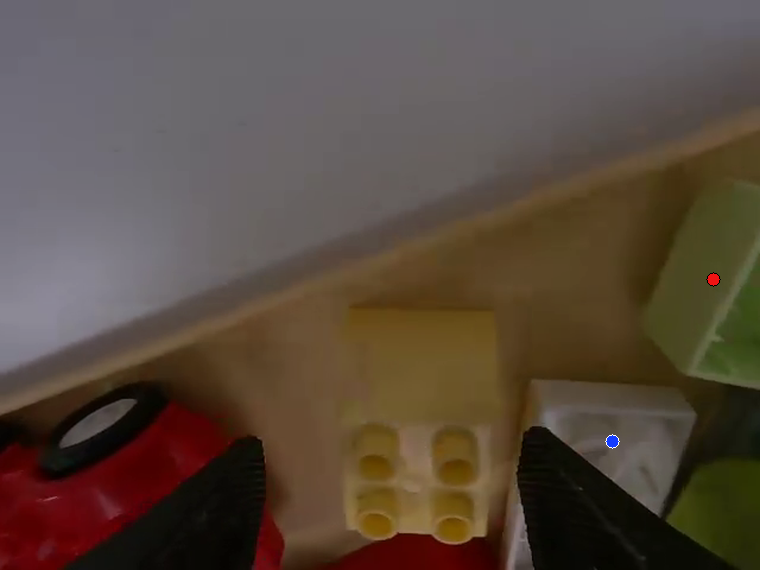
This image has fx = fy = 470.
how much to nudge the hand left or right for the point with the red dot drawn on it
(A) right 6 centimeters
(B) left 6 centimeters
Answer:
(A)
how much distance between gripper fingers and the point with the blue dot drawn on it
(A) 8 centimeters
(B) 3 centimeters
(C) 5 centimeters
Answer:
(C)
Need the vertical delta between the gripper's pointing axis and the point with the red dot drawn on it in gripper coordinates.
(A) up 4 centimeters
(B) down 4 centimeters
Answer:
(A)
